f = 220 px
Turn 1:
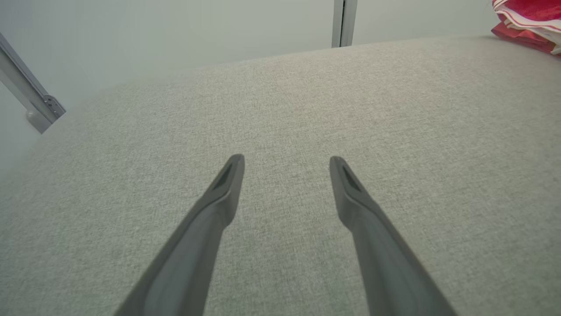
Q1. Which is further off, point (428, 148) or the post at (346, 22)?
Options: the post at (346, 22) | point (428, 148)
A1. the post at (346, 22)

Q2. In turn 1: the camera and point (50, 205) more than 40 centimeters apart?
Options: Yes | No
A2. No

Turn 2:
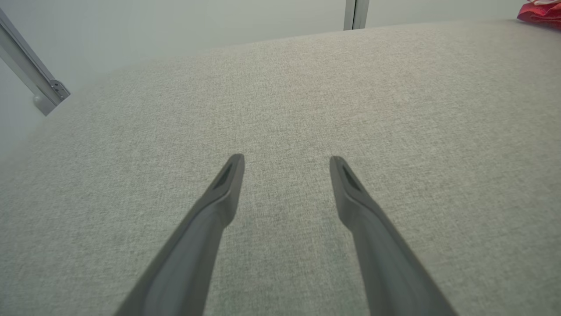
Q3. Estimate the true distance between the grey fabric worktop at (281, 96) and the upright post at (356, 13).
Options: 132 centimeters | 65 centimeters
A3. 65 centimeters

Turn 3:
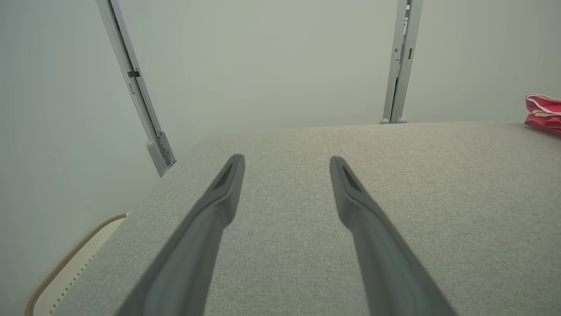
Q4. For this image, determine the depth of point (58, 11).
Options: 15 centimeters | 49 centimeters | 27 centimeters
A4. 49 centimeters

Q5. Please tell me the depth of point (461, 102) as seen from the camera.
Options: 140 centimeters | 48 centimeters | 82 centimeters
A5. 82 centimeters

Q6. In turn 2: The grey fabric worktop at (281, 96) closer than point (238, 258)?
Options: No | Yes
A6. No

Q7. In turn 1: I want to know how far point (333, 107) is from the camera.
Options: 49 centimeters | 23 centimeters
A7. 23 centimeters

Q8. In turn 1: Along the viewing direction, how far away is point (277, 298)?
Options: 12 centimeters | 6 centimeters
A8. 12 centimeters

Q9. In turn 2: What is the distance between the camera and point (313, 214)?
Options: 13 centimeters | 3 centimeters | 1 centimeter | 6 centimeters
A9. 13 centimeters

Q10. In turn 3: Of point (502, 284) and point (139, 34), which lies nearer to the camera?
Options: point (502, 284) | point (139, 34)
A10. point (502, 284)

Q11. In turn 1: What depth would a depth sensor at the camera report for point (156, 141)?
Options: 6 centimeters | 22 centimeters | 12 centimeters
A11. 22 centimeters

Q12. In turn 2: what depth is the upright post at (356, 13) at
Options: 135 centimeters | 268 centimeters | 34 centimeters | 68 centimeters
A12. 68 centimeters

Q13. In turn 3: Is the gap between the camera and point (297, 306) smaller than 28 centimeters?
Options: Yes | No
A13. Yes

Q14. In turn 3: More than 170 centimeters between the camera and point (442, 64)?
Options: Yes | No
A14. No

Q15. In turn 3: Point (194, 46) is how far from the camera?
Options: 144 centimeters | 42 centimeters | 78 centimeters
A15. 78 centimeters

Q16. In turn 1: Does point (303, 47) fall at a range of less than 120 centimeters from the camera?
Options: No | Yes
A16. Yes

